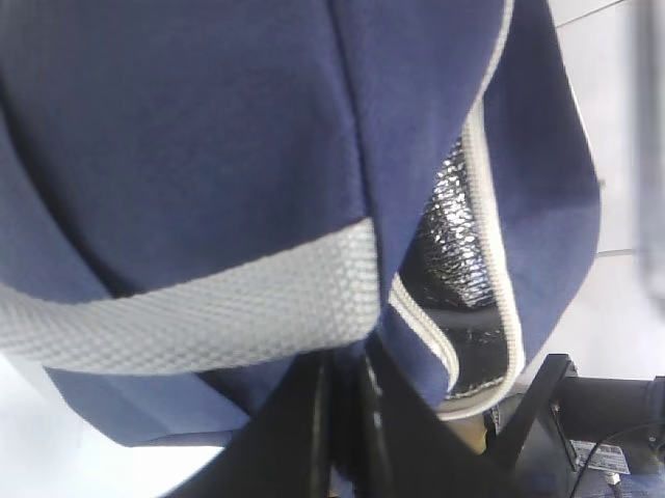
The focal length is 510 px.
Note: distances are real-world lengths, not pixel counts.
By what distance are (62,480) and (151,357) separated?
0.641 feet

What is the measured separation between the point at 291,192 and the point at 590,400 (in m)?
0.583

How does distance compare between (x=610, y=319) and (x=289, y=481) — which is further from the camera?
(x=610, y=319)

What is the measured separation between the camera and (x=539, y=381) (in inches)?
23.53

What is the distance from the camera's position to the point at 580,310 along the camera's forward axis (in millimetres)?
1097

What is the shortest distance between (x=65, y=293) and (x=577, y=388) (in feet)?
1.974

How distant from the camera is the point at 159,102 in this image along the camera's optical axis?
9.2cm

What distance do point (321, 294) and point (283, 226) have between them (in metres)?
0.014

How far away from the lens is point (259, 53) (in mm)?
87

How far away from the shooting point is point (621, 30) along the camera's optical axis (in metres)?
0.942

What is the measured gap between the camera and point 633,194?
94.5 centimetres

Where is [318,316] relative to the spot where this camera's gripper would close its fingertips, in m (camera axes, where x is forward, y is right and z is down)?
(-0.033, -0.005, -0.017)

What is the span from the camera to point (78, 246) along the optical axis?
0.100 metres

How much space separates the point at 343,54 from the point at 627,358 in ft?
4.032

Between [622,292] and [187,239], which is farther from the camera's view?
[622,292]

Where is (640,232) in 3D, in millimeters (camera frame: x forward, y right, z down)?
(960, 572, 2)

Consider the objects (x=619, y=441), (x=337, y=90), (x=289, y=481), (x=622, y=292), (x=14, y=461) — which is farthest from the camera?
(x=622, y=292)

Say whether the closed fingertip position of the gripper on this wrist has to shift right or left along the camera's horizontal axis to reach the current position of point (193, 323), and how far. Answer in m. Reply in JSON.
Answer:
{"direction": "left", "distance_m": 0.027}

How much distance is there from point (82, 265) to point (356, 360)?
56 mm

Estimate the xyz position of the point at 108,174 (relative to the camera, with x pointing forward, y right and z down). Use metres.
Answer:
(0.096, -0.042, -0.011)

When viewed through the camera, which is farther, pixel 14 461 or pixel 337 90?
pixel 14 461

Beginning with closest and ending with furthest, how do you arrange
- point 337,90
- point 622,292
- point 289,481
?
point 289,481, point 337,90, point 622,292

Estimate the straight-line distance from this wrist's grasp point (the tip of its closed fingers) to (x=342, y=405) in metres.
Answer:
0.021

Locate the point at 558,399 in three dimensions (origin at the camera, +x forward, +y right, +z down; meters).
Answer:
(0.581, 0.254, 0.190)

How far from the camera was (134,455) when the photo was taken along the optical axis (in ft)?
0.858

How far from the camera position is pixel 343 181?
86 millimetres

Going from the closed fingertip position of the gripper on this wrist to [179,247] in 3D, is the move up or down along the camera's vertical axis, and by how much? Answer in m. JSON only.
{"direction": "up", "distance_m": 0.029}
